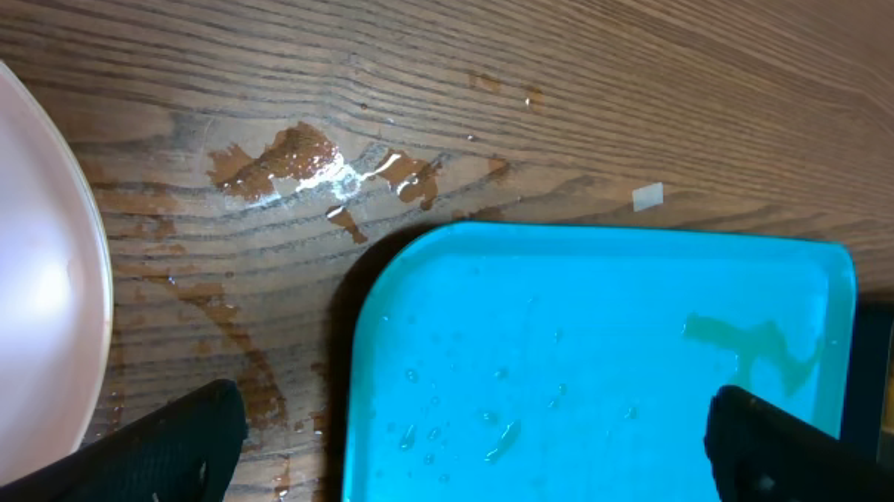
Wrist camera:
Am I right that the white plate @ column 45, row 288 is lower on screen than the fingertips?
no

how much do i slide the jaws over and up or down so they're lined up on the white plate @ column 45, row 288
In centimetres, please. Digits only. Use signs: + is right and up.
-11.9, 0.1

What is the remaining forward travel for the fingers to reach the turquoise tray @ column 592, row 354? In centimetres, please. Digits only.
13.3

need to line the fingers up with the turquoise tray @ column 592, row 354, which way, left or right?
right

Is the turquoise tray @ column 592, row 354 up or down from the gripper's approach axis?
down

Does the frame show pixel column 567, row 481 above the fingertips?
no

